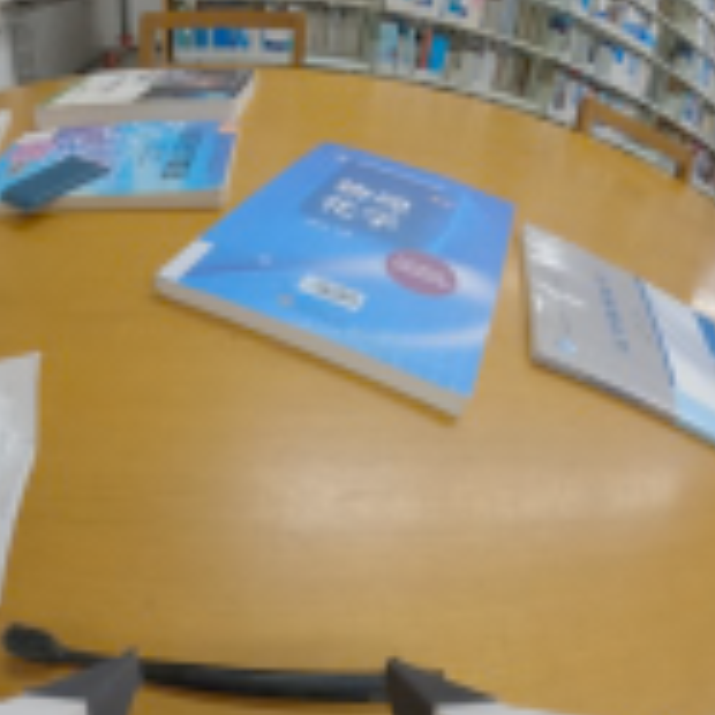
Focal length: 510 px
the spot at pixel (360, 66) z-depth: 212cm
closer to viewer the spot at pixel (106, 37) vs the spot at pixel (221, 446): The spot at pixel (221, 446)
the spot at pixel (181, 608) distance from lens: 18cm
